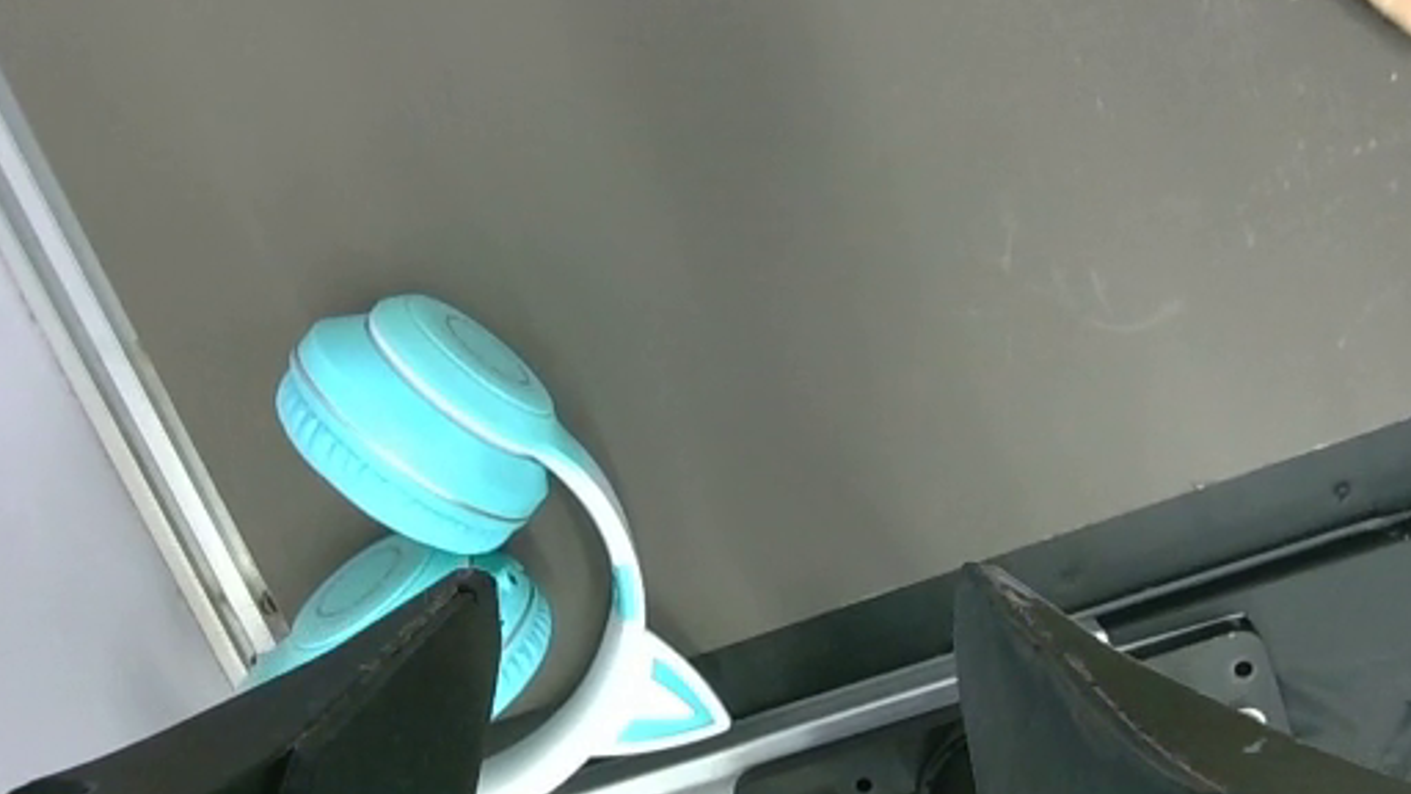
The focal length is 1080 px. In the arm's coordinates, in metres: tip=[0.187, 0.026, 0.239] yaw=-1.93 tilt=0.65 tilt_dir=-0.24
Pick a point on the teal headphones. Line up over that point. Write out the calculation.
Teal headphones: at (409, 406)
Spot straight below the gripper: (793, 365)
Gap right in the picture: about -0.106 m
Gap up in the picture: about -0.001 m
Picture right, in the arm's axes = (cos(yaw), sin(yaw)) = (cos(-1.93), sin(-1.93)) = (-0.352, -0.936)
Picture up, in the arm's axes = (-sin(yaw), cos(yaw)) = (0.936, -0.352)
Move = gap right * picture right + gap up * picture up = -0.106 * (-0.352, -0.936) + (-0.001) * (0.936, -0.352) = (0.036, 0.100) m
Target = tip + move = (0.187, 0.026) + (0.036, 0.100) = (0.223, 0.126) m
Length of the move = sqrt(0.036^2 + 0.100^2) = 0.106 m
Lined up before the move (within 0.02 m)? 0.106 >= 0.02, so no
